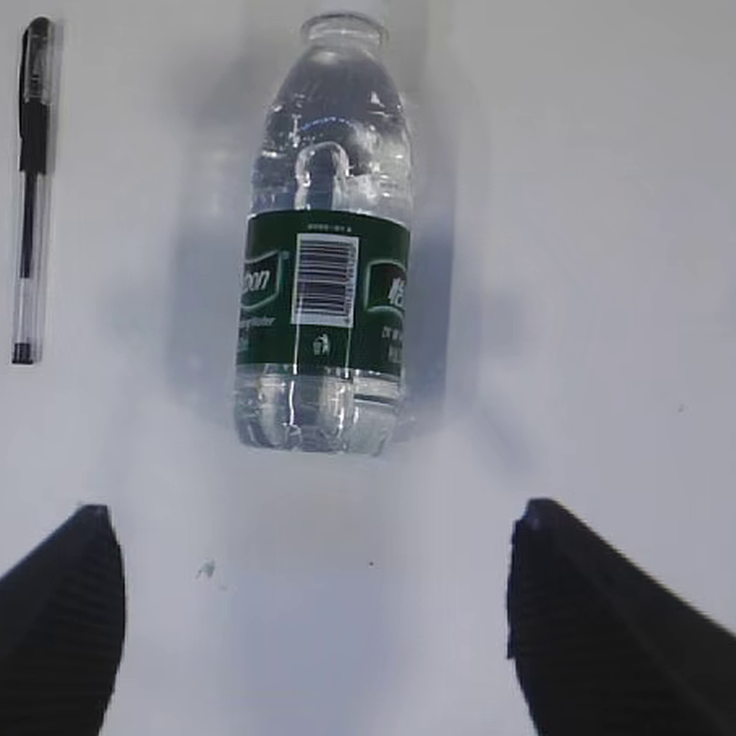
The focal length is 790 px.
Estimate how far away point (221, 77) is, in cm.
34.1
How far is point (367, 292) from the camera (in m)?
0.268
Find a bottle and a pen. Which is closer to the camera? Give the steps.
Bottle: at (320, 360), depth ≈ 26.4 cm
Pen: at (34, 65), depth ≈ 34.6 cm
Comparison: 26.4 < 34.6
Answer: bottle
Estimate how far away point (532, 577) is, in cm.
10.7
